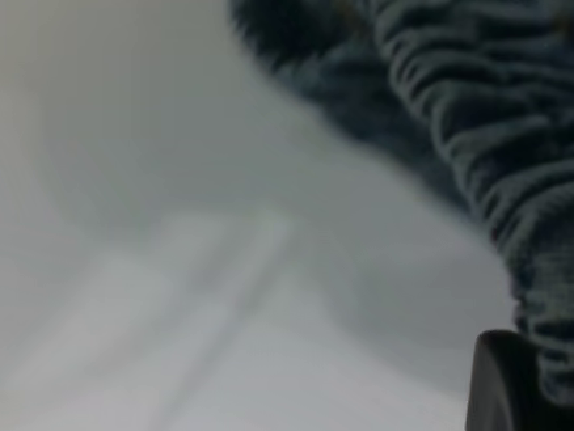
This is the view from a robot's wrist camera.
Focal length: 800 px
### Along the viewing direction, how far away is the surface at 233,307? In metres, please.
0.257 metres

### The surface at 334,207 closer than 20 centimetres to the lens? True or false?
false

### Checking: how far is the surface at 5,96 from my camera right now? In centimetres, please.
21.7 centimetres

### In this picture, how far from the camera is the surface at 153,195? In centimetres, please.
23.8 centimetres

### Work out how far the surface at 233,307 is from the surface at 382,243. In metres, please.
0.053 metres

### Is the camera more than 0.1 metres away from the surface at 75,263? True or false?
true

